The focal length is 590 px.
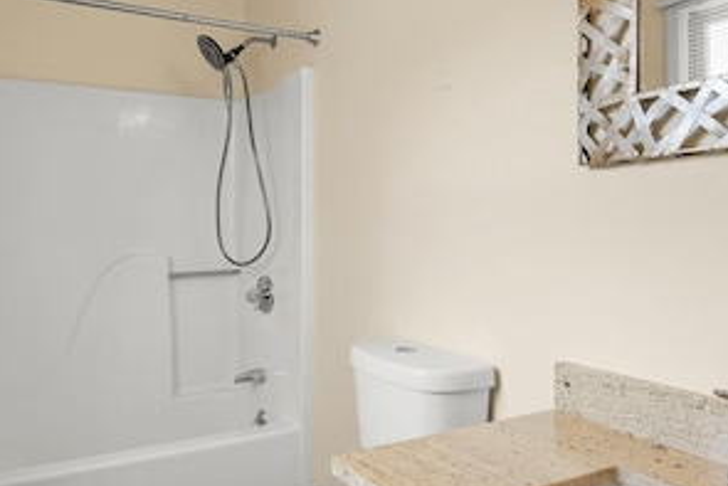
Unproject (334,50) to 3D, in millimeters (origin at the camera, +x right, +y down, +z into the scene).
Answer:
(-117, -665, 2023)

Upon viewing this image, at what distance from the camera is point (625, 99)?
111cm

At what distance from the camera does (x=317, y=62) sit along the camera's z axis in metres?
2.13

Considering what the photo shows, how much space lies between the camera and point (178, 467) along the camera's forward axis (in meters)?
2.08

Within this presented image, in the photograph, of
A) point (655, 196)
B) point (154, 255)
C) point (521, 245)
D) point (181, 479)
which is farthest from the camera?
point (154, 255)

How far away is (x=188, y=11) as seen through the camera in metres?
2.63

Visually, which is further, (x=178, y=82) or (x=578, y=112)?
(x=178, y=82)

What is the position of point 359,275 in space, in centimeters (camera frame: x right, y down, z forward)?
(-3, 10, 191)

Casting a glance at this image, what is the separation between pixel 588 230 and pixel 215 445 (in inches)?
62.0

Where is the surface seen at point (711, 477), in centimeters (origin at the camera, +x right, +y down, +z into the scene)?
(50, 34, 93)

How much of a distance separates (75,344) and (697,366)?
2.21 meters

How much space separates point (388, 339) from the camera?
1.71 m

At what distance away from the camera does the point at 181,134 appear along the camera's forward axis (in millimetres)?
2614

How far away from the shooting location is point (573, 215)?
4.02 feet

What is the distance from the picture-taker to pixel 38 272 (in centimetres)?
231

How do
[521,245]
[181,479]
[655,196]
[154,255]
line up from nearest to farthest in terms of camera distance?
[655,196]
[521,245]
[181,479]
[154,255]

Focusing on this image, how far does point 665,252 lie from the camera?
1.08 metres

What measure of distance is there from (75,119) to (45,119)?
0.11 meters

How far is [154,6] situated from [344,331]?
1.71 meters

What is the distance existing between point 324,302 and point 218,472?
0.74 metres

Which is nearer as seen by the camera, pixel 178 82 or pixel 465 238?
pixel 465 238

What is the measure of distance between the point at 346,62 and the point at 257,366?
1366 millimetres
